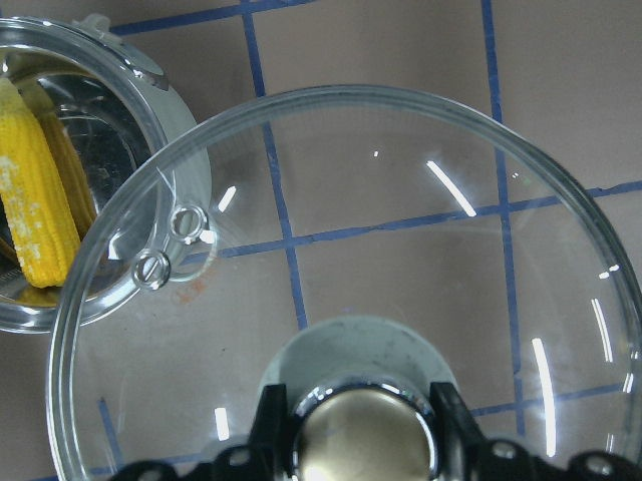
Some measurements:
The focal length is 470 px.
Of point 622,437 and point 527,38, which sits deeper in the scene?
Point 527,38 is farther.
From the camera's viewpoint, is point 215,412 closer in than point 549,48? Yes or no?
no
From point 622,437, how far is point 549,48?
Roughly 40.5 centimetres in a straight line.
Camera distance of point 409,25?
Around 46.3 centimetres.
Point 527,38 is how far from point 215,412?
Just about 52.7 centimetres.
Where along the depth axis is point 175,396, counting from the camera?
It's 53.6 centimetres away.
